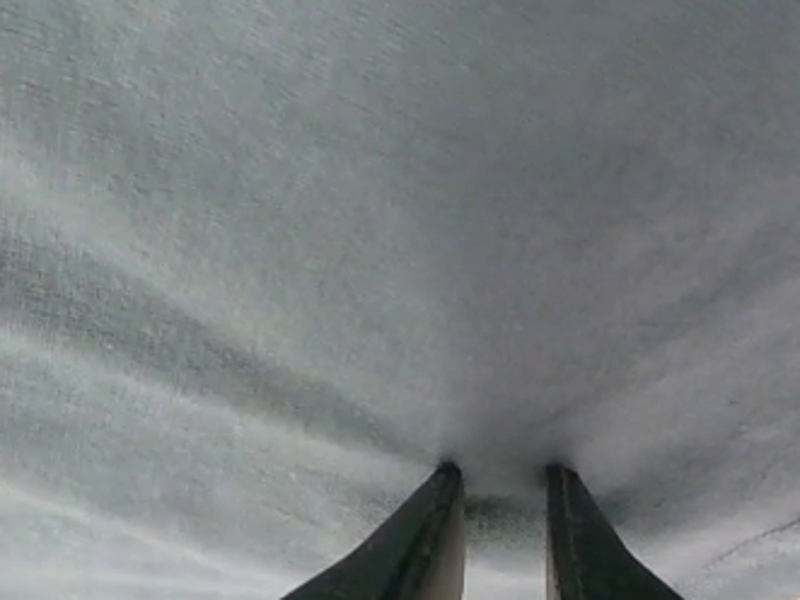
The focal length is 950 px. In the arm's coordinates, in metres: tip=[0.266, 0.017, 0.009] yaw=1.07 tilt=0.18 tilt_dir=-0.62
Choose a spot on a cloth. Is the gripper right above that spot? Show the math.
Cloth: pixel (793, 163)
Where the gripper would land: (502, 483)
Error right in the picture ≈ 0.029 m
Error up in the picture ≈ 0.072 m
Picture right, in the arm's axes = (cos(yaw), sin(yaw)) = (cos(1.07), sin(1.07)) = (0.480, 0.877)
Picture up, in the arm's axes = (-sin(yaw), cos(yaw)) = (-0.877, 0.480)
Move = error right × picture right + error up × picture up = 0.029 × (0.480, 0.877) + 0.072 × (-0.877, 0.480) = (-0.049, 0.060) m
Goal = tip + move = (0.266, 0.017) + (-0.049, 0.060) = (0.217, 0.077) m
Length of the move = √((-0.049)² + 0.060²) = 0.077 m
Lined up (within 0.02 m)? 0.077 ≥ 0.02, so no
